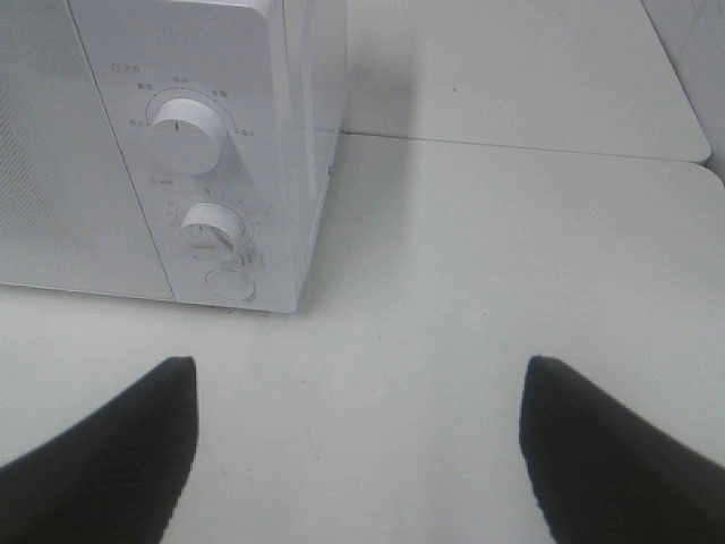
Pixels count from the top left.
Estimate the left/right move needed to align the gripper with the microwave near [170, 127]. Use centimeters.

Left 9.2 centimetres.

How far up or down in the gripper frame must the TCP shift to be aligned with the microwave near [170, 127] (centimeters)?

Up 2.8 centimetres.

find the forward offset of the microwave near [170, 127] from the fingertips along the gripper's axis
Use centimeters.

18.9 centimetres.

